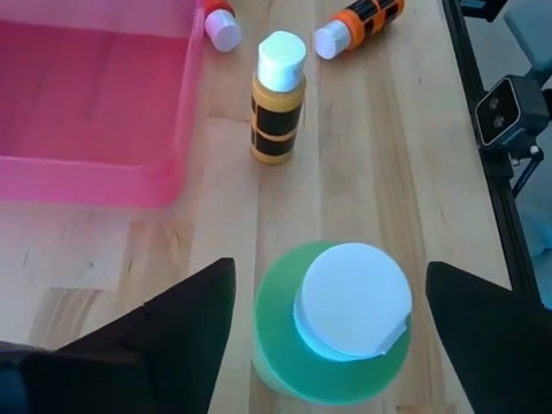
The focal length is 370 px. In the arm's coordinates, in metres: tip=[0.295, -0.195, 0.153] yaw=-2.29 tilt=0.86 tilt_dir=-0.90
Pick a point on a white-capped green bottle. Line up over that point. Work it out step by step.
White-capped green bottle: at (332, 326)
Where the gripper would land: (333, 275)
Error right in the image ≈ -0.005 m
Error up in the image ≈ -0.018 m
Image right, in the arm's axes = (cos(yaw), sin(yaw)) = (cos(-2.29), sin(-2.29)) = (-0.659, -0.752)
Image up, in the arm's axes = (-sin(yaw), cos(yaw)) = (0.752, -0.659)
Move = error right * image right + error up * image up = -0.005 * (-0.659, -0.752) + (-0.018) * (0.752, -0.659) = (-0.010, 0.016) m
Target = tip + move = (0.295, -0.195) + (-0.010, 0.016) = (0.285, -0.179) m
Distance to move = sqrt((-0.010)^2 + 0.016^2) = 0.019 m
Lined up before moving (within 0.02 m)? 0.019 < 0.02, so yes
